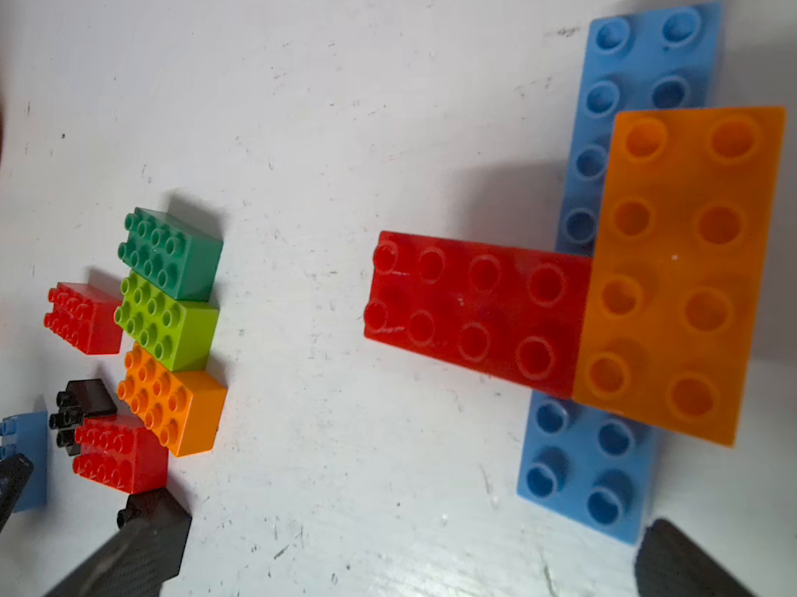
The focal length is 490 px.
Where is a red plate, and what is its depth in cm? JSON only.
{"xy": [467, 315], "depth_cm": 13.2}
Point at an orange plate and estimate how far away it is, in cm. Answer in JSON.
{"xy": [678, 269], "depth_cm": 10.1}
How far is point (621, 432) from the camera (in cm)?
12.1
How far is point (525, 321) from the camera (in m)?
0.123
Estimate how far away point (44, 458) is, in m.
0.367
